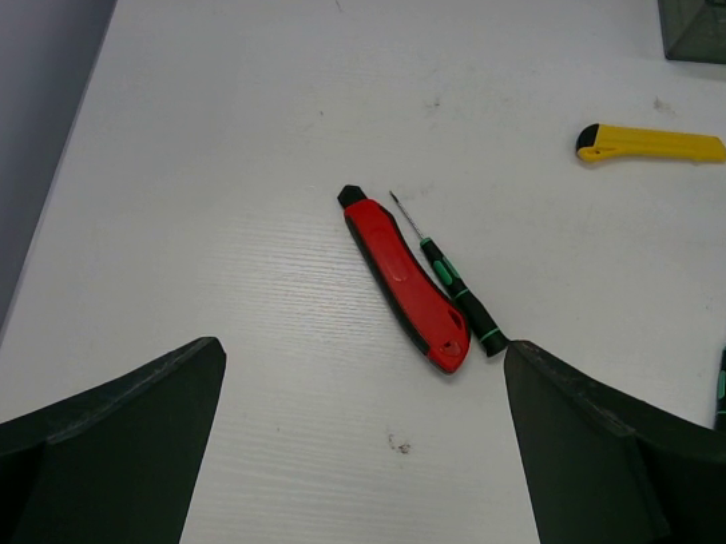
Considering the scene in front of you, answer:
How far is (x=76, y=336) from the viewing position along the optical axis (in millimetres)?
365

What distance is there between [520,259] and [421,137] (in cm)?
12.6

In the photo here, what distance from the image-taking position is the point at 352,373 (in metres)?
0.356

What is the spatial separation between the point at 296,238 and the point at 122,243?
12.7 centimetres

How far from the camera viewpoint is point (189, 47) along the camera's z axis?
44.8cm

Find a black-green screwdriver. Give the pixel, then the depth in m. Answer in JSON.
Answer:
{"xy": [452, 282], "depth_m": 0.360}

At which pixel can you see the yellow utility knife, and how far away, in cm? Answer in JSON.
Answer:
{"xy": [651, 143], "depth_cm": 40.6}

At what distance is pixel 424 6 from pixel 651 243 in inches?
11.02

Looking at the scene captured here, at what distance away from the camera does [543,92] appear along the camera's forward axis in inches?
17.10

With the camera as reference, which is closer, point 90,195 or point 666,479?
point 666,479

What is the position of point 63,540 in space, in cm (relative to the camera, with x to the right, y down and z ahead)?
(-4.5, 4.0, 7.7)

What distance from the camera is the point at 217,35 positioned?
0.452 m

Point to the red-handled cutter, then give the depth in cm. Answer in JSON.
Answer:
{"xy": [405, 280], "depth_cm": 35.2}

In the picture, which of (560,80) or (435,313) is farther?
(560,80)

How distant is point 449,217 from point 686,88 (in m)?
0.243

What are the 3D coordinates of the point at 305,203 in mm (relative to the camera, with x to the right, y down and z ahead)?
(-43, -51, 399)

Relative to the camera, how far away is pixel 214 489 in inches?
13.05

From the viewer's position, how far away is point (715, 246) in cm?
38.8

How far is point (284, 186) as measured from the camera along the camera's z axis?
40.4 centimetres
